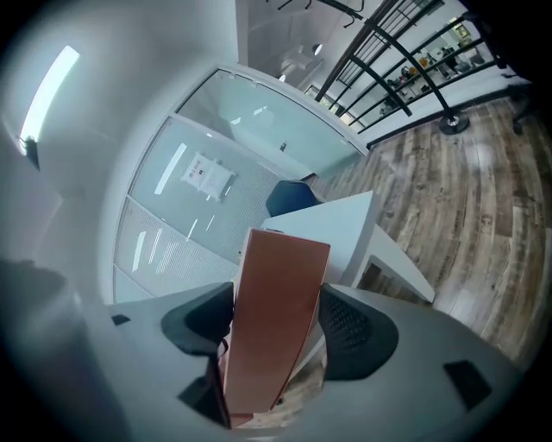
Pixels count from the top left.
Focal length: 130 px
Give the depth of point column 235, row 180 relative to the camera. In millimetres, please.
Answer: 1303 millimetres
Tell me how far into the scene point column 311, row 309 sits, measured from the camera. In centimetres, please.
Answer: 8.2 centimetres
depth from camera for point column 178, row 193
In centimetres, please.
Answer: 122.0 centimetres
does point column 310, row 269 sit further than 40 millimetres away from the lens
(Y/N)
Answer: Y
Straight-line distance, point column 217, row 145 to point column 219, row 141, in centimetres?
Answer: 5.2 centimetres
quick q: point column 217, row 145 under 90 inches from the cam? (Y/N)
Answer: Y
